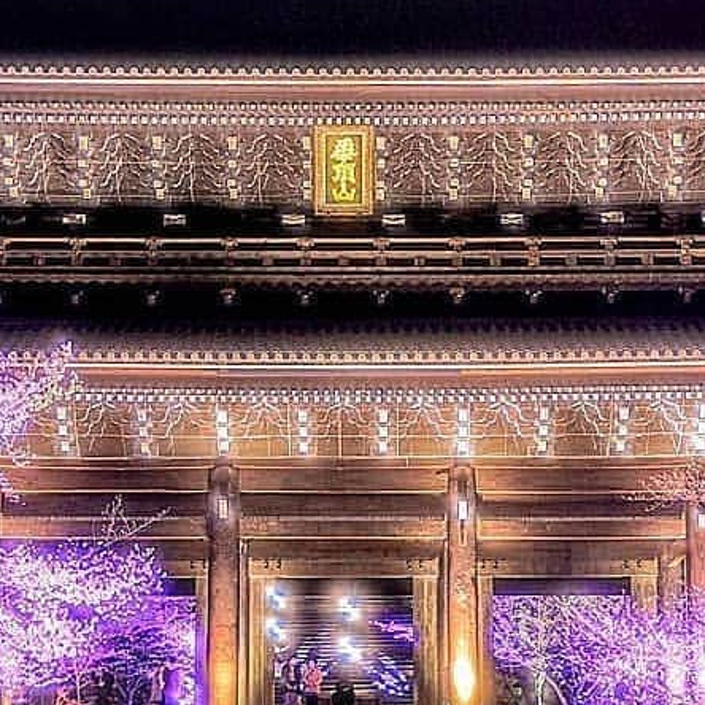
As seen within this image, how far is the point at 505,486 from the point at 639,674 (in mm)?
3960

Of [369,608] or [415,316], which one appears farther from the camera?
[369,608]

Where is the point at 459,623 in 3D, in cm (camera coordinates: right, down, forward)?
(166, 418, 2686)

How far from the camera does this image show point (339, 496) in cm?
2803

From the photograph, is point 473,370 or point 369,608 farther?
point 369,608

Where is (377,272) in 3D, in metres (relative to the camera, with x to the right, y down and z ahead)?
(0.39, -1.26, 27.96)

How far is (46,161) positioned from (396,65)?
19.8 feet

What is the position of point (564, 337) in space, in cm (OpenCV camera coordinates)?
(310, -21, 2572)

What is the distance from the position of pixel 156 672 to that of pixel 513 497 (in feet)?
26.4

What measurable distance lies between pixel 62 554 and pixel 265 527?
372cm

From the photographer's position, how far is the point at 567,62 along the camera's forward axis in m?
27.5

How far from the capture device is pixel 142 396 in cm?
2644

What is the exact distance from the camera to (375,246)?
28096 millimetres

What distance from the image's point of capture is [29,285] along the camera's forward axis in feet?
90.7

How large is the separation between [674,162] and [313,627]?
1347 cm

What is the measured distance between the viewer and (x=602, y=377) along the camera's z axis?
25664 millimetres

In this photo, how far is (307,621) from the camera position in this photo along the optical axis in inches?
1443

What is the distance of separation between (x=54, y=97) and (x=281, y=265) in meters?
4.39

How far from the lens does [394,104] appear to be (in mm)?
28302

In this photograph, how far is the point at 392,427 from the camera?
2746 cm
